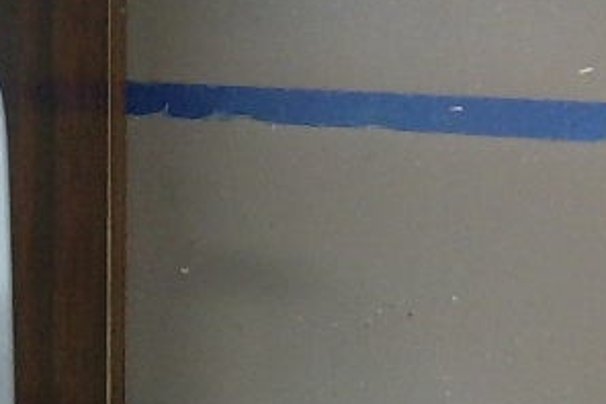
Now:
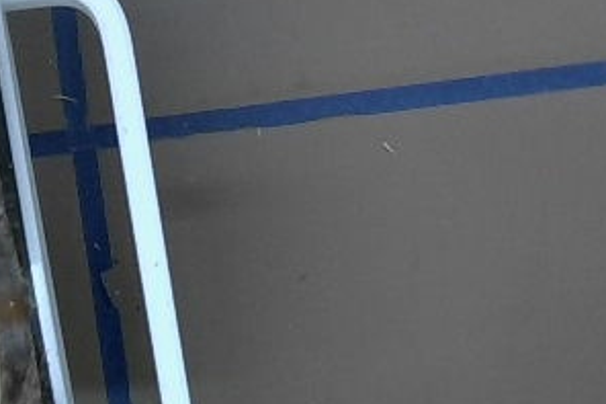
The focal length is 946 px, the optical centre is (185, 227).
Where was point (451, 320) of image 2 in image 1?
out of view
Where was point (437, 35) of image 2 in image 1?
out of view
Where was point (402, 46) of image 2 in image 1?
out of view
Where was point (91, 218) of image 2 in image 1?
out of view
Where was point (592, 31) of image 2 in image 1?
out of view
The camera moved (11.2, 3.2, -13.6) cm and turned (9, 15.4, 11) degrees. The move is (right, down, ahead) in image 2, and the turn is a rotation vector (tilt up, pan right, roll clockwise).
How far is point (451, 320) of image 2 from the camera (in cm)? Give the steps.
Same point in image 1: out of view, so can't triangulate
Depth ≈ 39.5 cm
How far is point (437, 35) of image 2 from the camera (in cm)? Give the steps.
Same point in image 1: out of view, so can't triangulate
Depth ≈ 38.7 cm
